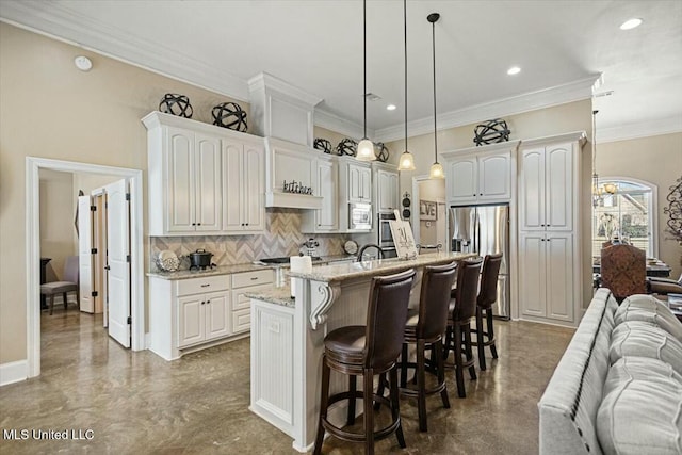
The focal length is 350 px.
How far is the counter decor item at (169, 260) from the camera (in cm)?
399.4
